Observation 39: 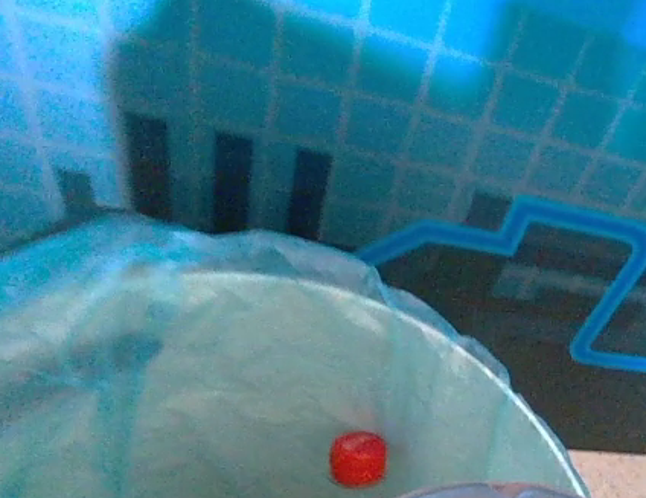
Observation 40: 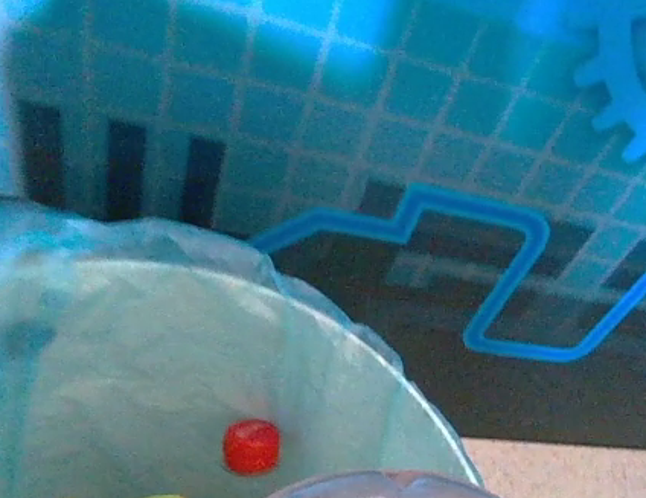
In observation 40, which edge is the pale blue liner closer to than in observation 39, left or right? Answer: left
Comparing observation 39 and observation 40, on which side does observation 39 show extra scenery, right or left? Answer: left
